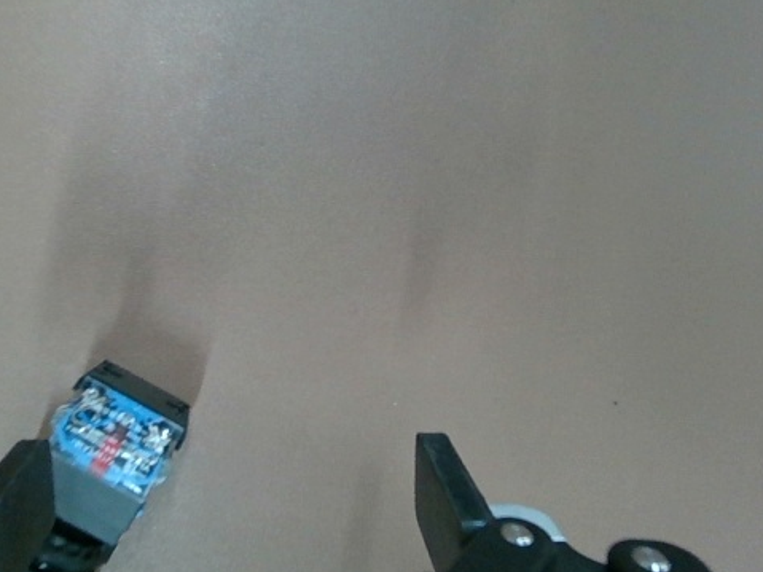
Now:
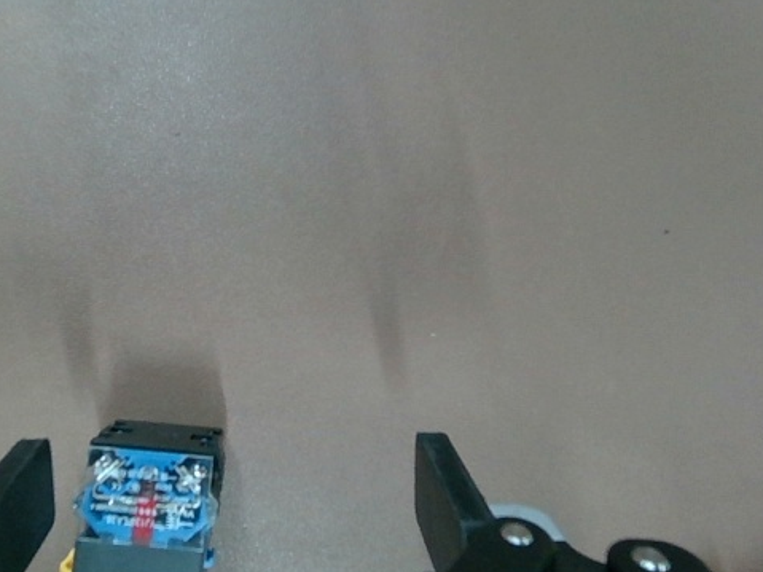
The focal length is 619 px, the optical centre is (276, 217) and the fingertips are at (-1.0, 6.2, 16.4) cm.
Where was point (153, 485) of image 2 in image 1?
[126, 431]
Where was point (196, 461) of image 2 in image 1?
[168, 426]
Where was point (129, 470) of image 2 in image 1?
[111, 411]
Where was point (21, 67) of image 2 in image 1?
[157, 27]
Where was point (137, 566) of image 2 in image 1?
[83, 491]
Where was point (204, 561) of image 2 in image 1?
[138, 511]
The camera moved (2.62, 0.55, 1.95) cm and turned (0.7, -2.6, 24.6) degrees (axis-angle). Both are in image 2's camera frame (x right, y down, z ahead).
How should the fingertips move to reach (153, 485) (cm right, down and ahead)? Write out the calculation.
In image 1: (126, 431)
Lens distortion: small
With the camera's turn undone = (126, 431) rotated by (-0.7, 2.6, -24.6) degrees = (258, 475)
Shift in x = 258 − 153 = 105 px
Pixels from centre = 258 − 276 = -18 px
Depth = (focal length × move right − pixels from centre × move ahead) / shift = (619 × 2.62 − (-18) × 1.95) / 105 = (1621.78 − (-35.1)) / 105 = 1656.88 / 105 = 15.8 cm
Right of the camera = (x − centre x) × depth / focal length = (153 − 276) × 15.8 / 619 = -3.1 cm
Down from the camera = (y − centre y) × depth / focal length = (485 − 217) × 15.8 / 619 = 6.8 cm
Offset = (right, down, depth) − fingertips = (-3.1, 6.8, 15.8) − (-1.0, 6.2, 16.4) = (-2.1, 0.6, -0.6) cm
Would the fingertips close on that exact spot? maybe
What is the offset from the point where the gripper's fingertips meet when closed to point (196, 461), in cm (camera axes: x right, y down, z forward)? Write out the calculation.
In image 1: (168, 426)
Lens distortion: small
With the camera's turn undone = (168, 426) rotated by (-0.7, 2.6, -24.6) degrees = (294, 454)
Shift in x = 294 − 196 = 98 px
Pixels from centre = 294 − 276 = 18 px
Depth = (focal length × move right − pixels from centre × move ahead) / shift = (619 × 2.62 − 18 × 1.95) / 98 = (1621.78 − 35.1) / 98 = 1586.68 / 98 = 16.2 cm
Right of the camera = (x − centre x) × depth / focal length = (196 − 276) × 16.2 / 619 = -2.1 cm
Down from the camera = (y − centre y) × depth / focal length = (461 − 217) × 16.2 / 619 = 6.4 cm
Offset = (right, down, depth) − fingertips = (-2.1, 6.4, 16.2) − (-1.0, 6.2, 16.4) = (-1.1, 0.2, -0.2) cm
Would the fingertips close on that exact spot? yes
